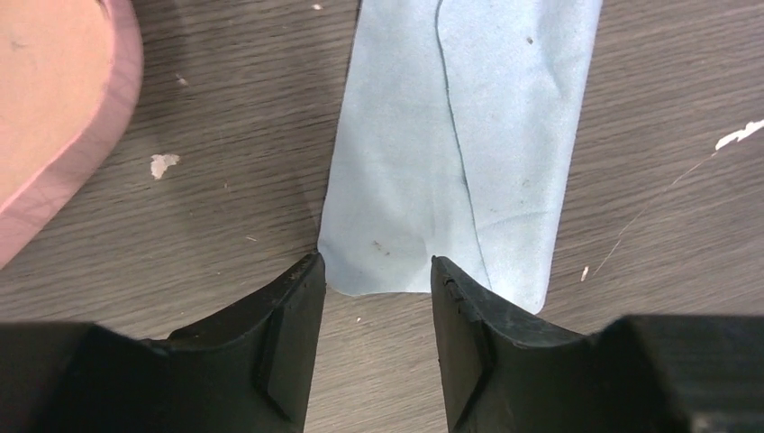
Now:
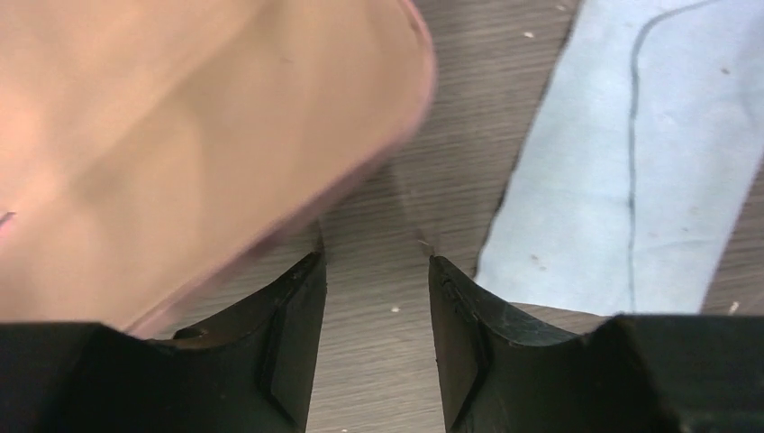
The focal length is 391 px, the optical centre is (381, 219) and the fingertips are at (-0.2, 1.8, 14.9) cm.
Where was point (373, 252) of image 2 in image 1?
[196, 253]
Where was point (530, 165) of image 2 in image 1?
[350, 148]
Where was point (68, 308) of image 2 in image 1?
out of view
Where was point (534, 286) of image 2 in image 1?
[383, 272]
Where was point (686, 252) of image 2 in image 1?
[525, 224]
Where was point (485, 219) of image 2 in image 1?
[314, 208]
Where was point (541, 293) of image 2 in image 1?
[392, 278]
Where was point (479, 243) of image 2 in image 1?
[313, 233]
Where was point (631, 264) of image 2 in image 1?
[477, 241]
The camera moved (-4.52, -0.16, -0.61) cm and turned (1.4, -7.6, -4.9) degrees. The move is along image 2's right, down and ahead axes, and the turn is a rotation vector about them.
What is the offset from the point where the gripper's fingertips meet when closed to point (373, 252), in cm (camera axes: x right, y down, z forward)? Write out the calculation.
In image 1: (196, 253)
Lens distortion: small
Corrected for the turn = (196, 253) rotated by (-1.4, 7.6, 4.9) degrees = (253, 248)
Disparity in x = 253 - 373 = -120 px
Pixels from centre = 253 - 381 = -128 px
Depth = (focal length × move right - pixels from centre × move ahead) / disparity = (391 × (-4.52) - (-128) × (-0.61)) / (-120) = (-1767.32 - 78.08) / (-120) = -1845.4 / (-120) = 15.4 cm
Right of the camera = (x - centre x) × depth / focal length = (373 - 381) × 15.4 / 391 = -0.3 cm
Down from the camera = (y - centre y) × depth / focal length = (252 - 219) × 15.4 / 391 = 1.3 cm
From the fingertips = (right, down, depth) - fingertips = (-0.3, 1.3, 15.4) - (-0.2, 1.8, 14.9) = (-0.1, -0.5, 0.5) cm
Between the fingers? maybe
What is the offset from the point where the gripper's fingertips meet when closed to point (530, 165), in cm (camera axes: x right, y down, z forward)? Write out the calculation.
In image 1: (350, 148)
Lens distortion: small
Corrected for the turn = (350, 148) rotated by (-1.4, 7.6, 4.9) degrees = (408, 158)
Disparity in x = 408 - 530 = -122 px
Pixels from centre = 408 - 381 = 27 px
Depth = (focal length × move right - pixels from centre × move ahead) / disparity = (391 × (-4.52) - 27 × (-0.61)) / (-122) = (-1767.32 - (-16.47)) / (-122) = -1750.85 / (-122) = 14.4 cm
Right of the camera = (x - centre x) × depth / focal length = (530 - 381) × 14.4 / 391 = 5.5 cm
Down from the camera = (y - centre y) × depth / focal length = (165 - 219) × 14.4 / 391 = -2.0 cm
From the fingertips = (right, down, depth) - fingertips = (5.5, -2.0, 14.4) - (-0.2, 1.8, 14.9) = (5.7, -3.8, -0.5) cm
Between the fingers? no
